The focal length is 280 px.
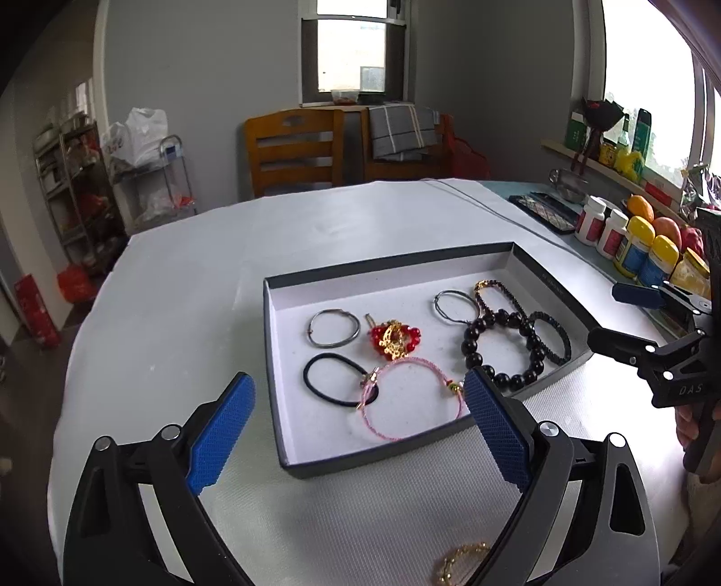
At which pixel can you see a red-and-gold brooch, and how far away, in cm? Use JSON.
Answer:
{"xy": [394, 337], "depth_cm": 23.2}

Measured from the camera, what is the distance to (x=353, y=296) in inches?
11.08

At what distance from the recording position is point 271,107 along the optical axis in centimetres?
94.0

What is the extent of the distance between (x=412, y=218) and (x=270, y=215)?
237 millimetres

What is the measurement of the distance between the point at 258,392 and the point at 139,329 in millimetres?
182

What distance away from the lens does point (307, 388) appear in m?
0.204

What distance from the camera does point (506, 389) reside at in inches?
7.60

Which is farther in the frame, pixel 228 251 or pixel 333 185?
pixel 333 185

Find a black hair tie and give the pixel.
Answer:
(338, 378)

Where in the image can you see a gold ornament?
(459,561)

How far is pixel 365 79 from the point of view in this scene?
3.389ft

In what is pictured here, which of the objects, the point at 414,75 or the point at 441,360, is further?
the point at 414,75

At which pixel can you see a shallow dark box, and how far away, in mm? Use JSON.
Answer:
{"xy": [388, 266], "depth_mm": 274}

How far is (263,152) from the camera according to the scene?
0.994m

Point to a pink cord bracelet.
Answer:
(411, 397)

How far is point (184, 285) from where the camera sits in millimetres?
300

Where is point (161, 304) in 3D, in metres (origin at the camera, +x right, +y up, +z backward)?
(-0.242, -0.008, -0.274)

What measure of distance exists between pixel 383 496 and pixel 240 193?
128.3 cm

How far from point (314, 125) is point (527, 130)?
0.895 meters

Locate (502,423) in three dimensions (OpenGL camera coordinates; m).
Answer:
(0.046, -0.041, -0.075)

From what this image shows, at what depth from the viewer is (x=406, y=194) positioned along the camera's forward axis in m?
0.509

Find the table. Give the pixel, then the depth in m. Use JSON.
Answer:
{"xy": [226, 270], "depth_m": 0.323}

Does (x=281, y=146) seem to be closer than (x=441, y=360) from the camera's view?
No
